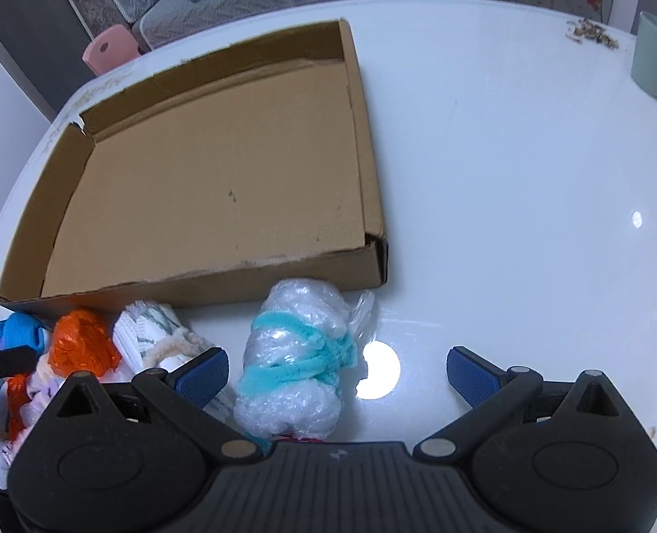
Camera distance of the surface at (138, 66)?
about 42.3 centimeters
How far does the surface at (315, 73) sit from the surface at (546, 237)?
about 23.5 centimeters
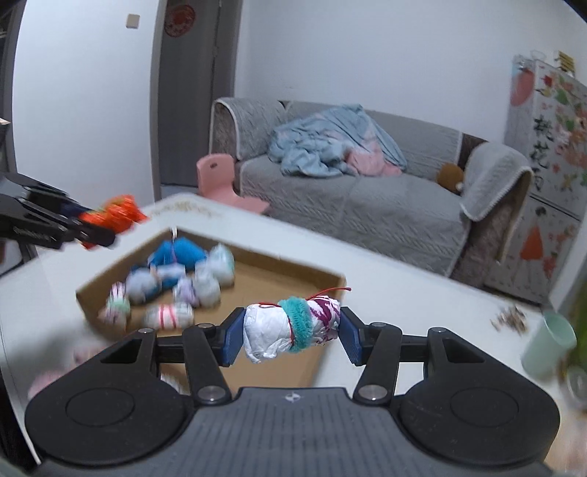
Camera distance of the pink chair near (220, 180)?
about 133.1 centimeters
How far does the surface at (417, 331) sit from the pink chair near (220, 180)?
about 121.1 centimeters
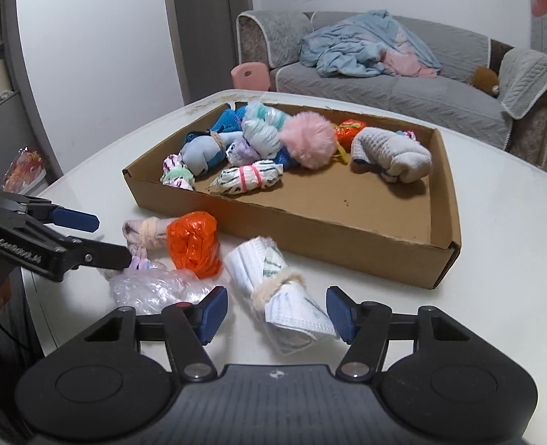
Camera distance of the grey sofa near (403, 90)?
about 97.2 centimeters
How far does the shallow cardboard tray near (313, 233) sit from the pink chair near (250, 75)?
about 120.5 centimeters
